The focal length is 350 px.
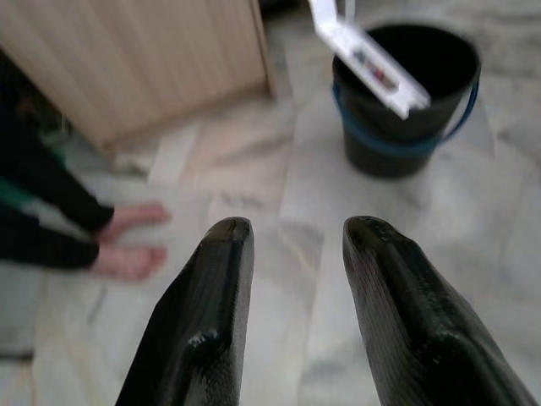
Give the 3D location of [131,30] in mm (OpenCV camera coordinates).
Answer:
(-333, -412, 814)

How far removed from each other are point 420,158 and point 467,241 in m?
0.220

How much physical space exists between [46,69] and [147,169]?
35.1cm

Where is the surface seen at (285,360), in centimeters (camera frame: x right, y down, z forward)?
(2.9, 32.3, 69.5)

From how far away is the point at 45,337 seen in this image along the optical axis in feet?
2.717

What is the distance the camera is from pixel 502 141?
90.0 centimetres

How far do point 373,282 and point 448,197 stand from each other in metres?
0.875

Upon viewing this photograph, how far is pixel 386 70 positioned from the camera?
2.230 feet

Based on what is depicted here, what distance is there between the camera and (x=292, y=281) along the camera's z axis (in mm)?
782

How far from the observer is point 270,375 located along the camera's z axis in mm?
684

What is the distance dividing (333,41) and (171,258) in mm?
630

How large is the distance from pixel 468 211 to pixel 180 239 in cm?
71.9

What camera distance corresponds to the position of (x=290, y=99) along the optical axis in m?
1.113

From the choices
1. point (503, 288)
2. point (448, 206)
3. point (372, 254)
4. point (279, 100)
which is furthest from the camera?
point (279, 100)

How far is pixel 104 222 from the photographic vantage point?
0.866 m

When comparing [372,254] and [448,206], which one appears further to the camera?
[448,206]

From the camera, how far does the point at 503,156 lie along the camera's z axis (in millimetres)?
878

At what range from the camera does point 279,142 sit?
1.013 metres

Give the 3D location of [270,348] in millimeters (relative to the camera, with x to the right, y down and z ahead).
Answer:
(0, 304, 712)

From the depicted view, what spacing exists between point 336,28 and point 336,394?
74.8 cm

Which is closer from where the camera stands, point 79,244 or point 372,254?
point 372,254

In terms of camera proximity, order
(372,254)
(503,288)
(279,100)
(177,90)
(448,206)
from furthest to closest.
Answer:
(279,100)
(177,90)
(448,206)
(503,288)
(372,254)

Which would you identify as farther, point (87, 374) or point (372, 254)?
point (87, 374)
